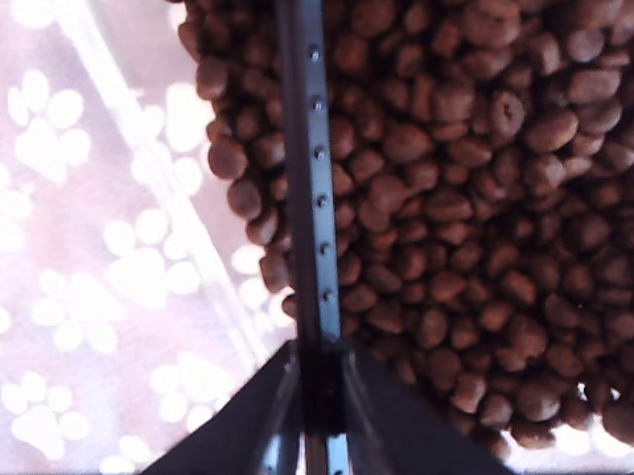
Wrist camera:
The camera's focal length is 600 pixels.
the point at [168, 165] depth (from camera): 18 centimeters
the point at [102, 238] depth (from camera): 19 centimeters
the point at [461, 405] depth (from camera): 14 centimeters
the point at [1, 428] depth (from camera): 22 centimeters
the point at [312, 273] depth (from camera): 12 centimeters
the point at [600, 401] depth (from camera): 14 centimeters
